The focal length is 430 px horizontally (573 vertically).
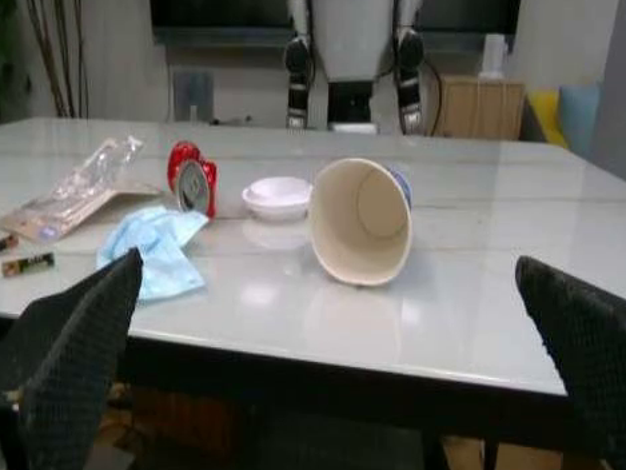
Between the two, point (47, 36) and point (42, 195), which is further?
point (47, 36)

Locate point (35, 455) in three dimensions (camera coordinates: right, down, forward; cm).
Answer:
(-4.5, 2.7, 6.5)

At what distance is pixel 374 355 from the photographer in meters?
0.275

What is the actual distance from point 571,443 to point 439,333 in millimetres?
88

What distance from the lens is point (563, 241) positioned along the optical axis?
1.451ft

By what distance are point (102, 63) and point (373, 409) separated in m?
2.960

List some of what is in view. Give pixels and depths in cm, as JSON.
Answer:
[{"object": "light blue scrap", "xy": [155, 246], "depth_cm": 39.8}]

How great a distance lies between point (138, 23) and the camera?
2.633m

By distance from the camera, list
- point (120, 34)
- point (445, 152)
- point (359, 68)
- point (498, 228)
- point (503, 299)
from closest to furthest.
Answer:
point (503, 299) < point (498, 228) < point (445, 152) < point (359, 68) < point (120, 34)

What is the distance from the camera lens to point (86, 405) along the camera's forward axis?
0.266 ft

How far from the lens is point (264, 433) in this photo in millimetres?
1230

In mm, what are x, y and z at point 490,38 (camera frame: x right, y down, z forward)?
(895, -747, 2296)

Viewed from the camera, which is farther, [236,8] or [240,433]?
[236,8]

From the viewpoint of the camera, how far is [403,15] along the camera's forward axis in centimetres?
108.0

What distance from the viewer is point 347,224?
0.365 m

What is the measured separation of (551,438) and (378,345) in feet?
0.359

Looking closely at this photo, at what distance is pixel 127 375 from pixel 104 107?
2.853 meters

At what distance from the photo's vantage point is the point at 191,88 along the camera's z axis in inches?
83.95
